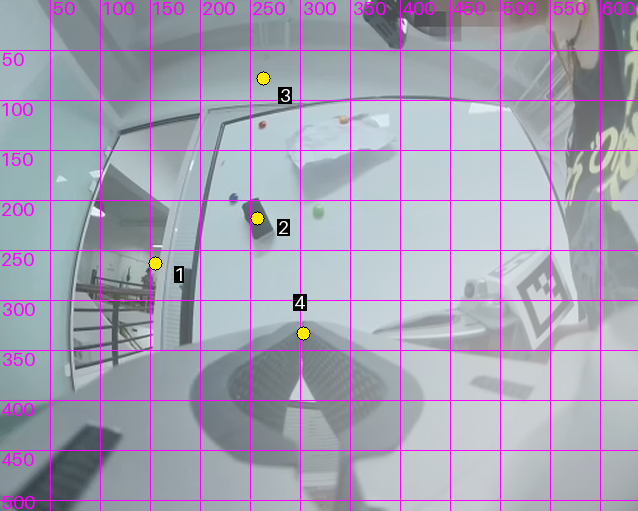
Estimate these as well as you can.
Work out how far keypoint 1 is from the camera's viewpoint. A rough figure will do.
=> Approximately 108 in.
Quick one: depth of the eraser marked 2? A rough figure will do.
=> Approximately 17 in.
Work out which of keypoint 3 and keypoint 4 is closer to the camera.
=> Keypoint 4.
